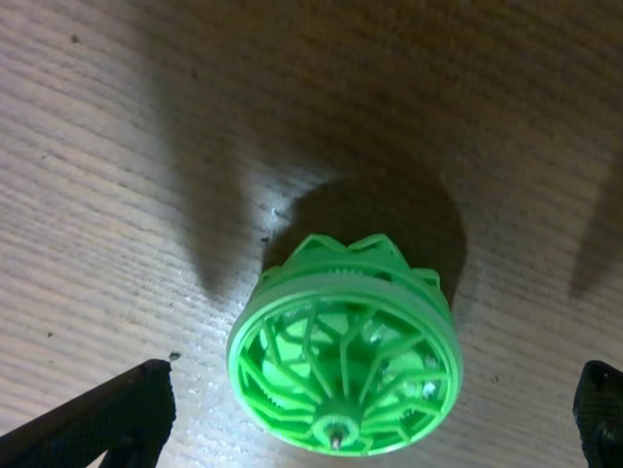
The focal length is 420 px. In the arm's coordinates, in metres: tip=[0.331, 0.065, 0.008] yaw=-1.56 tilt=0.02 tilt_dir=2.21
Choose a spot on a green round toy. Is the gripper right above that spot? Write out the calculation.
Green round toy: pixel (345, 362)
Going straight down, the gripper lands at: (363, 384)
Error right in the picture: about -0.003 m
Error up in the picture: about 0.014 m
Picture right, in the arm's axes = (cos(yaw), sin(yaw)) = (cos(-1.56), sin(-1.56)) = (0.011, -1.000)
Picture up, in the arm's axes = (-sin(yaw), cos(yaw)) = (1.000, 0.011)
Move = error right * picture right + error up * picture up = -0.003 * (0.011, -1.000) + 0.014 * (1.000, 0.011) = (0.014, 0.003) m
Goal = tip + move = (0.331, 0.065) + (0.014, 0.003) = (0.345, 0.068) m
Distance to move = sqrt(0.014^2 + 0.003^2) = 0.014 m
Lined up (within 0.02 m)? 0.014 < 0.02, so yes
